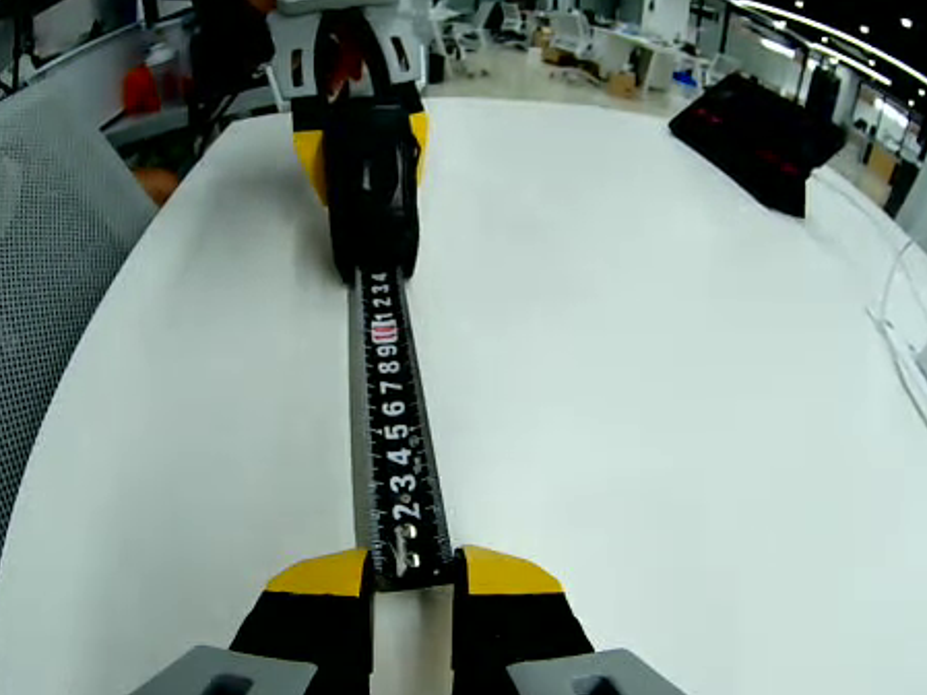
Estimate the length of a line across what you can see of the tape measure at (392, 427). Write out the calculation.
Physical size ≈ 2.5 cm
Edge pixels: (354, 435), (425, 422)
Apparent size = √((425 - 354)² + (435 - 422)²) = 72 px
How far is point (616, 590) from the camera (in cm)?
11.4
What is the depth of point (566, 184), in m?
0.320
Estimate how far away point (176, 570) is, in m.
0.115
